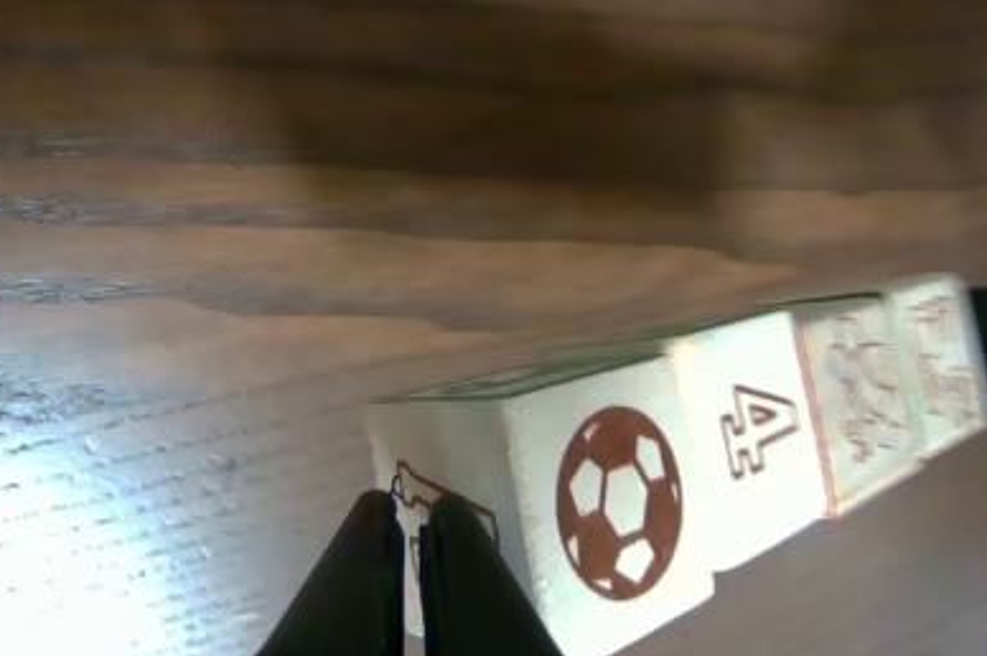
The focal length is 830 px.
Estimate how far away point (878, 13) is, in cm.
22.3
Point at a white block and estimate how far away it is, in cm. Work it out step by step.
Location: (746, 405)
Edges: (731, 324), (773, 546)
Size in pixels = sqrt((773 - 731)^2 + (546 - 324)^2) = 226 px
Physical size ≈ 3.0 cm
Depth = focal length * physical size / size in pixels = 830 * 3.0 / 226 = 11.0 cm
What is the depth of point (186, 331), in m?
0.153
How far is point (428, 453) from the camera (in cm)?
9.4
